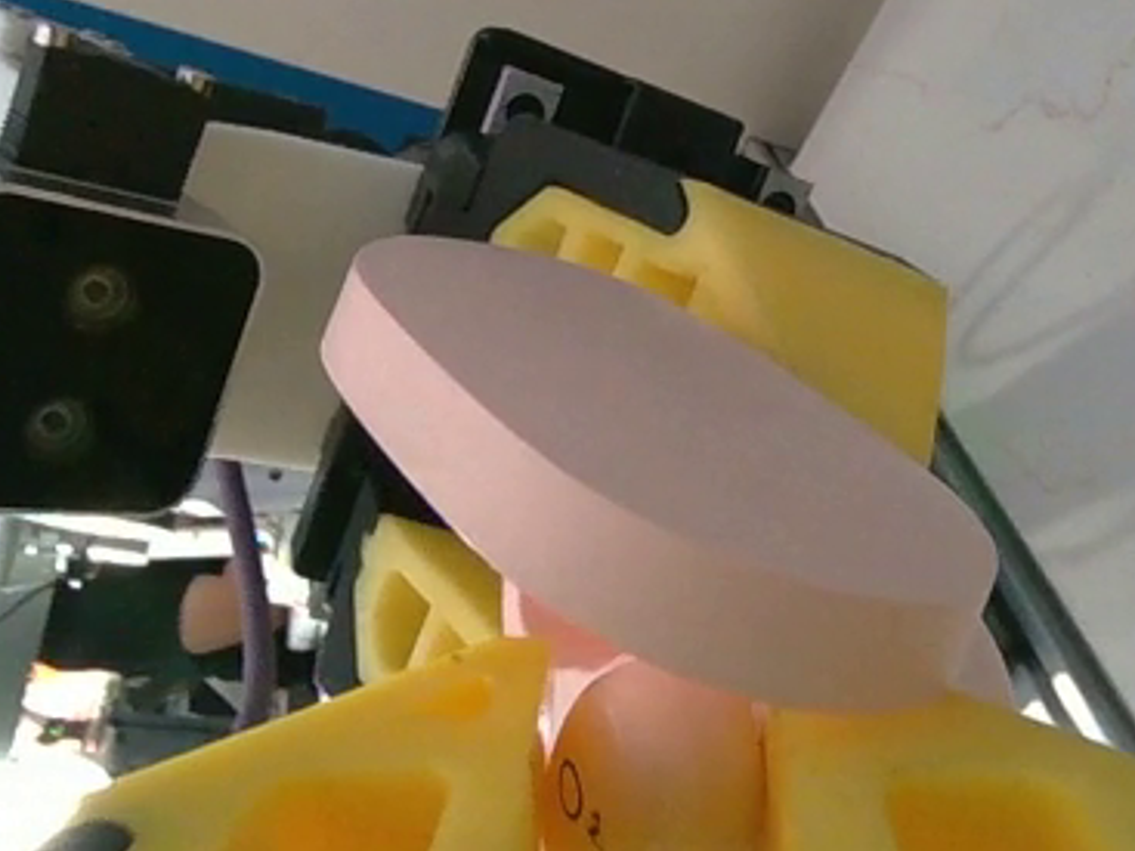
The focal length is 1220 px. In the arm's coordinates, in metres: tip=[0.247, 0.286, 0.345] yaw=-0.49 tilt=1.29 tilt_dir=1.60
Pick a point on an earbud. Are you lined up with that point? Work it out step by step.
Earbud: pixel (654, 775)
Going straight down, the gripper lands at: (660, 693)
Error right in the picture ≈ 0.008 m
Error up in the picture ≈ -0.007 m
Picture right, in the arm's axes = (cos(yaw), sin(yaw)) = (cos(-0.49), sin(-0.49)) = (0.882, -0.471)
Picture up, in the arm's axes = (-sin(yaw), cos(yaw)) = (0.471, 0.882)
Move = error right × picture right + error up × picture up = 0.008 × (0.882, -0.471) + (-0.007) × (0.471, 0.882) = (0.004, -0.010) m
Target = tip + move = (0.247, 0.286) + (0.004, -0.010) = (0.251, 0.276) m
Distance to move = √(0.004² + (-0.010)²) = 0.011 m
Lined up (within 0.02 m)? 0.011 < 0.02, so yes
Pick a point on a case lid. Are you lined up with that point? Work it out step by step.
Case lid: pixel (651, 462)
Going straight down, the gripper lands at: (660, 693)
Error right in the picture ≈ 0.019 m
Error up in the picture ≈ 0.010 m
Picture right, in the arm's axes = (cos(yaw), sin(yaw)) = (cos(-0.49), sin(-0.49)) = (0.882, -0.471)
Picture up, in the arm's axes = (-sin(yaw), cos(yaw)) = (0.471, 0.882)
Move = error right × picture right + error up × picture up = 0.019 × (0.882, -0.471) + 0.010 × (0.471, 0.882) = (0.021, 0.000) m
Target = tip + move = (0.247, 0.286) + (0.021, 0.000) = (0.268, 0.286) m
Distance to move = √(0.021² + 0.000²) = 0.021 m
Lined up (within 0.02 m)? 0.021 ≥ 0.02, so no
